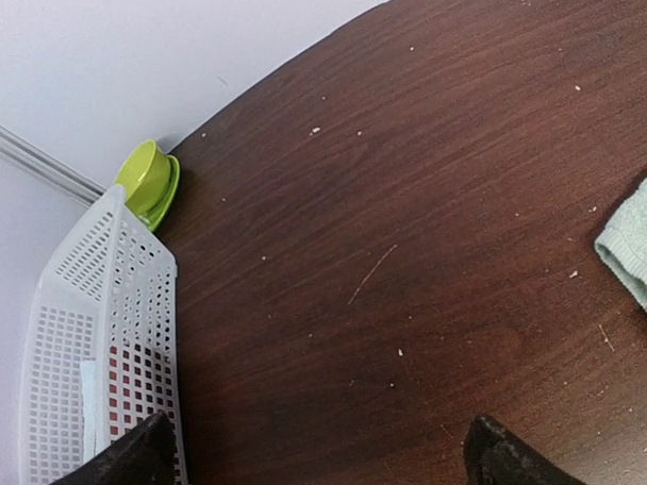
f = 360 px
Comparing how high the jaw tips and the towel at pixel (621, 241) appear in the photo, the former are lower.
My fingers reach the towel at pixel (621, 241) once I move 17.5 cm to the right, 3.0 cm up and 8.3 cm forward.
